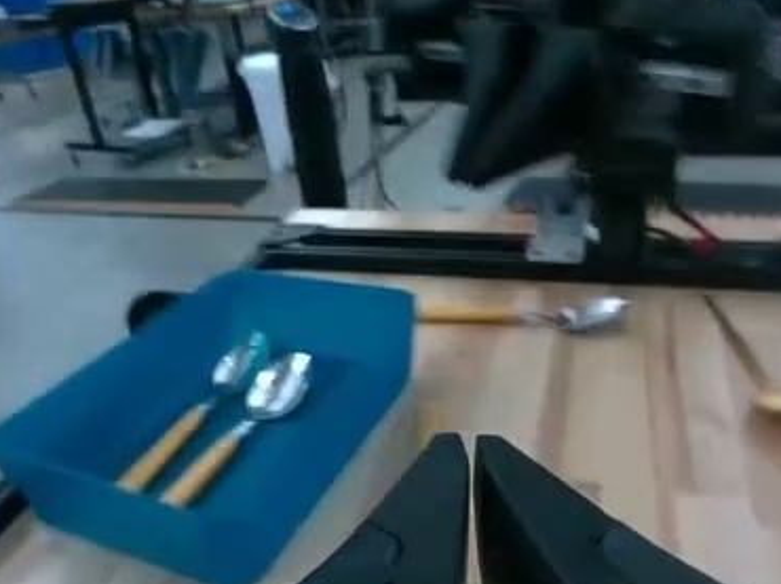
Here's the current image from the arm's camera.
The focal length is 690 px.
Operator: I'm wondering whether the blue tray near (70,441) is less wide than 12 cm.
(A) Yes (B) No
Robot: (B)
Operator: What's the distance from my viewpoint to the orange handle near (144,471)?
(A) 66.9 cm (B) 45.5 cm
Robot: (B)
